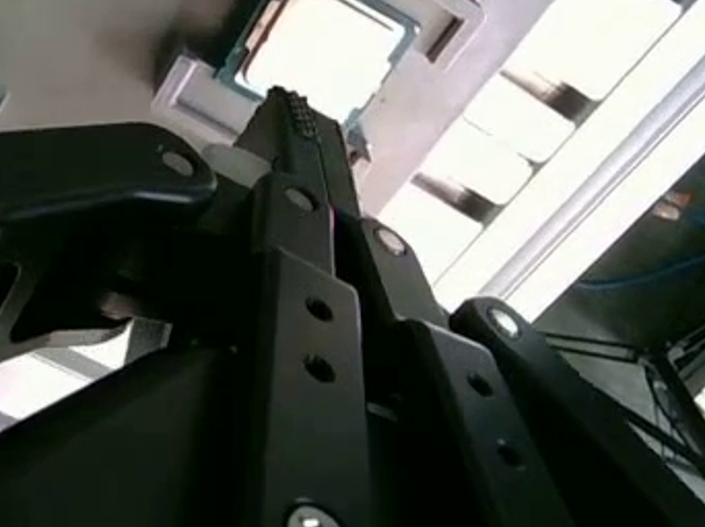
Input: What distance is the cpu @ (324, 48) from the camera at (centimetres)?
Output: Approx. 19.6 centimetres
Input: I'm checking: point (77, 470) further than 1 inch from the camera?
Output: Yes
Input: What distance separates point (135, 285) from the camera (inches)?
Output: Approx. 4.3 inches
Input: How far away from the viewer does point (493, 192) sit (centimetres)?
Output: Approx. 24.9 centimetres
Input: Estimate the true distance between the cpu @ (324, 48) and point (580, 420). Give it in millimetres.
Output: Approx. 117 millimetres
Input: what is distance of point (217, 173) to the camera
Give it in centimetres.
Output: Approx. 12.9 centimetres
